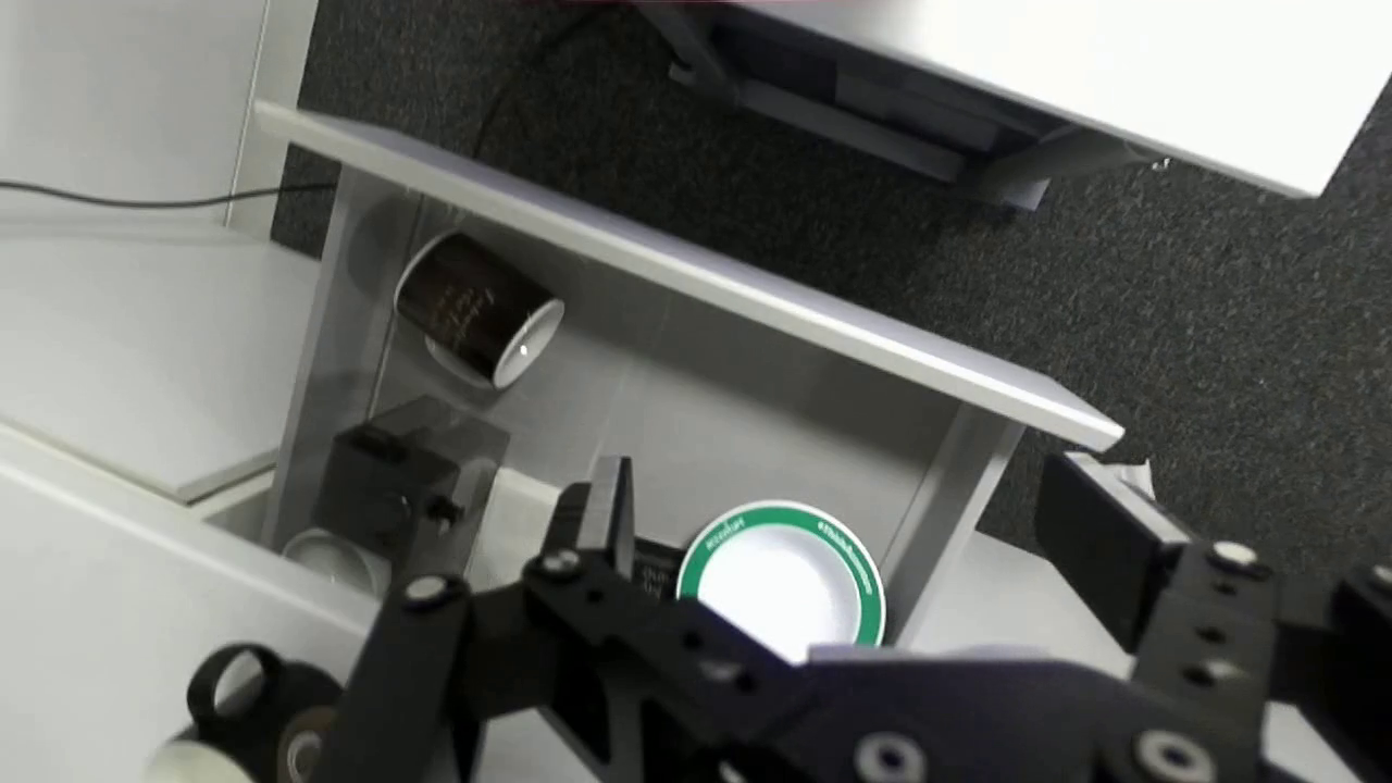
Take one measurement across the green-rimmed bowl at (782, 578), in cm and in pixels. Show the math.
Real span ≈ 15.9 cm
Edge pixels: (706, 527), (883, 631)
Apparent span = √((883 - 706)² + (631 - 527)²) = 205 px
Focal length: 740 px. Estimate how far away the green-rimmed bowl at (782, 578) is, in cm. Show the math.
Depth = focal length · real span / apparent span = 740 · 15.9 / 205 = 57.4 cm
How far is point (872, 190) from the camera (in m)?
1.236
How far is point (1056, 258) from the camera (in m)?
1.211
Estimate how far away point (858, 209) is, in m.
1.247
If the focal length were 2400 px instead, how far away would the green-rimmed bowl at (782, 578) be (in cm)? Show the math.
Depth = focal length · real span / apparent span = 2400 · 15.9 / 205 = 186.1 cm
